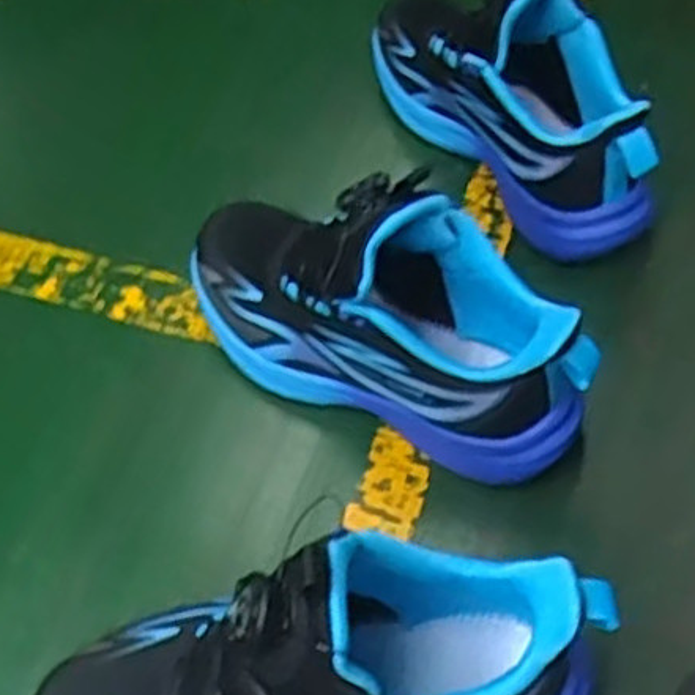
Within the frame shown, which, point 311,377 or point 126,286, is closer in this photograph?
point 311,377

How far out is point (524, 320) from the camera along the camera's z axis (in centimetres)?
50.9

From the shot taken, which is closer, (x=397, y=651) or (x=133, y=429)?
(x=397, y=651)

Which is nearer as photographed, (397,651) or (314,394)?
(397,651)

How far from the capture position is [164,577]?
20.98 inches

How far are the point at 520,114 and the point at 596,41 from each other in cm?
6.5

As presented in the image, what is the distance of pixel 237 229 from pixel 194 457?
0.426ft

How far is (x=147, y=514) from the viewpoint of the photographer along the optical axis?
22.02 inches

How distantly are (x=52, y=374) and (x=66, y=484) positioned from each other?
0.225 feet

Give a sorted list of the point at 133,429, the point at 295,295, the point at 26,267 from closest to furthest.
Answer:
the point at 295,295, the point at 133,429, the point at 26,267

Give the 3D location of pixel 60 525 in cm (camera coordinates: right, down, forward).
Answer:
(-15.1, 9.4, 55.9)

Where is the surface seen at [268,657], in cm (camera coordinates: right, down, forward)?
(-2.8, 11.2, 37.8)

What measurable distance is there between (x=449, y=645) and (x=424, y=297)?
0.190m

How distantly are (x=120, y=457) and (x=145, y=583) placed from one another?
7.9 centimetres

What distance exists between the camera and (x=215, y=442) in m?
0.577

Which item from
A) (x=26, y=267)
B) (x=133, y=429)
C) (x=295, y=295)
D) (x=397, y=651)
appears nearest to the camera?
(x=397, y=651)

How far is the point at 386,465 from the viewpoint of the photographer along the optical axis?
54.5 centimetres

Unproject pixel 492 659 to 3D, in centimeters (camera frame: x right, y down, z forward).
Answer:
(6.5, 13.9, 46.2)

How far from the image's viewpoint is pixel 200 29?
31.54 inches

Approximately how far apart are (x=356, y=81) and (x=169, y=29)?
175mm

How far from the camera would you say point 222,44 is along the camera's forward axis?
31.07 inches

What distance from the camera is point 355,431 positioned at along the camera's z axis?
563 mm

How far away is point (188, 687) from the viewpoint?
1.366 feet
